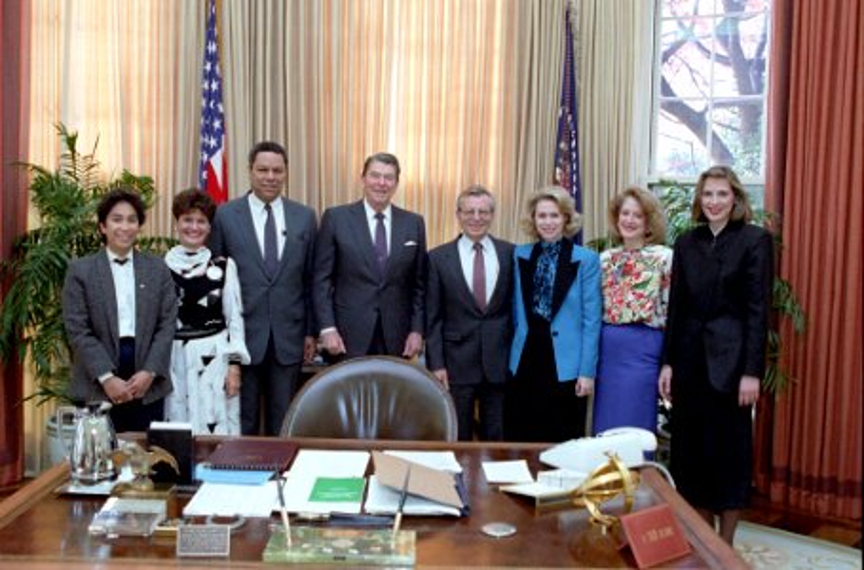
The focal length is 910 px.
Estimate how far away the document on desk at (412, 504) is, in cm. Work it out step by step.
Endpoints: (368, 482), (460, 516)
Physical size ≈ 17.7 cm
Size in the image = √((460 - 368)² + (516 - 482)²) = 98 px
Depth = focal length × physical size / size in the image = 910 × 17.7 / 98 = 164.4 cm
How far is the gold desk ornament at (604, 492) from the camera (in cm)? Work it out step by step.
Endpoints: (636, 471), (589, 521)
Physical size ≈ 12.1 cm
Size in the image = √((636 - 589)² + (521 - 471)²) = 69 px
Depth = focal length × physical size / size in the image = 910 × 12.1 / 69 = 159.6 cm
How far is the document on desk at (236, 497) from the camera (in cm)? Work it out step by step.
Endpoints: (186, 504), (278, 504)
Physical size ≈ 16.9 cm
Size in the image = 278 - 186 = 92 px
Depth = focal length × physical size / size in the image = 910 × 16.9 / 92 = 167.2 cm
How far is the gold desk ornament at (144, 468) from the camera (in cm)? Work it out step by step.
Endpoints: (113, 461), (176, 461)
Physical size ≈ 11.9 cm
Size in the image = 176 - 113 = 63 px
Depth = focal length × physical size / size in the image = 910 × 11.9 / 63 = 171.9 cm
